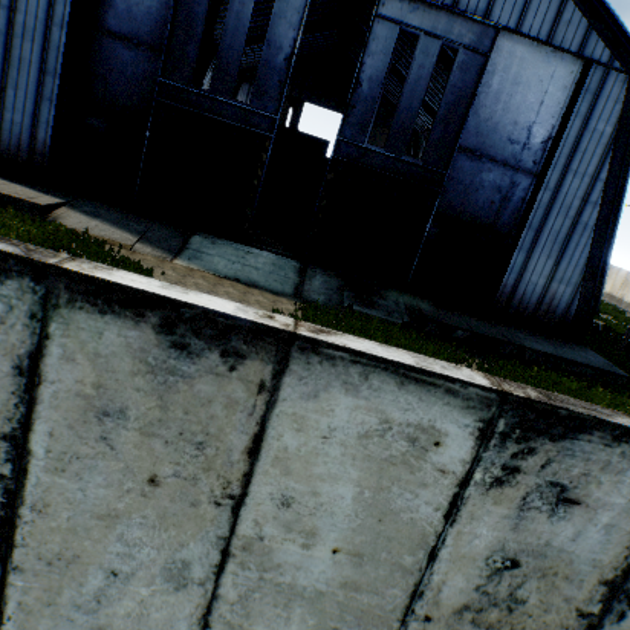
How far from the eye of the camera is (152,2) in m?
18.0

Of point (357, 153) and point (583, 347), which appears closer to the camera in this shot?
point (357, 153)

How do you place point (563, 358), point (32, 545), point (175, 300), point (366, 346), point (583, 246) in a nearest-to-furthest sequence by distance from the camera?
point (175, 300)
point (366, 346)
point (32, 545)
point (563, 358)
point (583, 246)

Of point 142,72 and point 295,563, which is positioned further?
point 142,72

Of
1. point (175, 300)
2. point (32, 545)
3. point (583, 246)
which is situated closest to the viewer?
point (175, 300)

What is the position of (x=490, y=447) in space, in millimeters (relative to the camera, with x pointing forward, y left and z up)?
(2781, -1006, -754)

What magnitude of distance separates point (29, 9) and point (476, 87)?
16.5m

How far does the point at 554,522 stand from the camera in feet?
9.63

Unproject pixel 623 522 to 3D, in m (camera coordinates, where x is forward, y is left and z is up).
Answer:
(2.93, -1.87, -1.25)

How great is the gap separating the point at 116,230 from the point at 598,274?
19.3m

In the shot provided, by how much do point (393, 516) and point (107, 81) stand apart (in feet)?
67.6

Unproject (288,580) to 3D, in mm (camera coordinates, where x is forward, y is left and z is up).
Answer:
(3065, 157, -1633)

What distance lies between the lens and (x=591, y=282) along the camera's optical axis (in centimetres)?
2055

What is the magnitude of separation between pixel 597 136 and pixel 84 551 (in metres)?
21.9

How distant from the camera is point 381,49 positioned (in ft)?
58.3

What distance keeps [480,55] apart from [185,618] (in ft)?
65.5

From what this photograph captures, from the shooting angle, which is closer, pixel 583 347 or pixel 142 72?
pixel 142 72

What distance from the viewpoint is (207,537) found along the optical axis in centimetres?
297

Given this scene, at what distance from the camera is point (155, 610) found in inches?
124

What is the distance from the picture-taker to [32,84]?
18414 mm

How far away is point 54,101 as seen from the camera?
18.6 m

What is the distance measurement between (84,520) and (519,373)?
15.0m

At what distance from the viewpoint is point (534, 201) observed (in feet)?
63.5
